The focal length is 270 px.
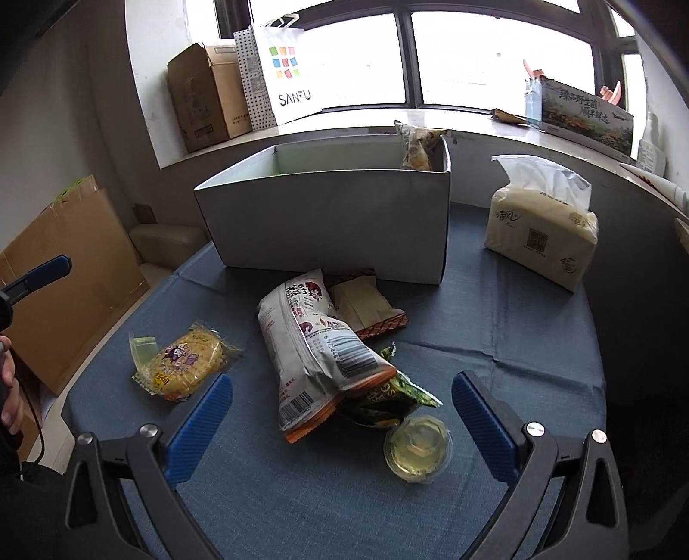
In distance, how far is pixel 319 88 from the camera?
827 mm

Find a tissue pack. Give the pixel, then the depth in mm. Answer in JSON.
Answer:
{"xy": [543, 241], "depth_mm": 222}

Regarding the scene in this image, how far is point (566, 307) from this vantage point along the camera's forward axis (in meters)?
0.206

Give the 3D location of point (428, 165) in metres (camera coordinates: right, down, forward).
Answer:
(0.112, -0.168, 0.291)

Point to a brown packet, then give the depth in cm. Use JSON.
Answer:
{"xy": [366, 306], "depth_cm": 23.5}

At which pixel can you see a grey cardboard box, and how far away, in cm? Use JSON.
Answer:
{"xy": [336, 220], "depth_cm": 24.5}

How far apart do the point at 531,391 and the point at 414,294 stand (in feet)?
0.478

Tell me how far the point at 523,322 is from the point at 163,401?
0.353 metres

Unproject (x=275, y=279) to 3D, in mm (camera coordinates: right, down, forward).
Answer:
(-76, -22, 309)

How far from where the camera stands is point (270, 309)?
0.663ft

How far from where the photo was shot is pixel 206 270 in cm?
35.2

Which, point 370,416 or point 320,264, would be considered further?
point 320,264

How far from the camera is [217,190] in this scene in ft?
0.850

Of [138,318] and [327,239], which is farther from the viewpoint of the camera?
[138,318]

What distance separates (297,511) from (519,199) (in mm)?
353

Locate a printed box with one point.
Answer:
(586, 116)

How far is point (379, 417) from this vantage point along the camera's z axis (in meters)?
0.149

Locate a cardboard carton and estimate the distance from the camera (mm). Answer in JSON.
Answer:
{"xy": [207, 95], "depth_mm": 574}

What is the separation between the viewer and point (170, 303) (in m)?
0.311

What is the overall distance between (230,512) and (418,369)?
0.181 m

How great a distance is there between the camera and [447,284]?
0.261 meters

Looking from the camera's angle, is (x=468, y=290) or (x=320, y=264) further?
(x=320, y=264)

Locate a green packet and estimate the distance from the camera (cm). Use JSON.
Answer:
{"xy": [392, 401], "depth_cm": 15.0}
